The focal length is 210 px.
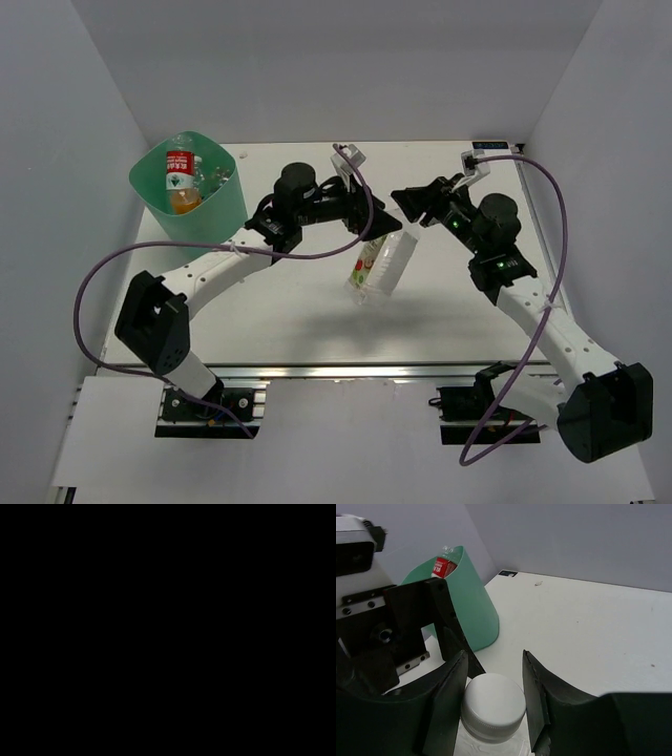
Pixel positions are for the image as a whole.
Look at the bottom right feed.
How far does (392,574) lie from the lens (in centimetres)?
72.2

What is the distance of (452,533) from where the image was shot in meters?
0.81

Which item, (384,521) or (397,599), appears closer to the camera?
(397,599)

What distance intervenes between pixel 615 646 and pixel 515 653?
0.25 metres

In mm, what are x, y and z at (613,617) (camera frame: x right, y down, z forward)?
(277, -39, 521)

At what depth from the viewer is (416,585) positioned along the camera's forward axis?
21.1 centimetres

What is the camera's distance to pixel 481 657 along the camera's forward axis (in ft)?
2.06

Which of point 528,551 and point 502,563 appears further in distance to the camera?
point 502,563

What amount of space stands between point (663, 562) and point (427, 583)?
0.52 meters

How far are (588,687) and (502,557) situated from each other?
0.67m

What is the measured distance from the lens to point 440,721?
3.23 inches

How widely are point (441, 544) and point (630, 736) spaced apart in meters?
0.89

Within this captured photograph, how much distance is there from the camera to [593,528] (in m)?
0.52

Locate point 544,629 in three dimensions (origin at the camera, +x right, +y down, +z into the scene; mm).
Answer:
(116, -11, 597)

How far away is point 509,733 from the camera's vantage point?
0.12 m

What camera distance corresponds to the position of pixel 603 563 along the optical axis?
571mm

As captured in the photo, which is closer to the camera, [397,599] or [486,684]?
[486,684]
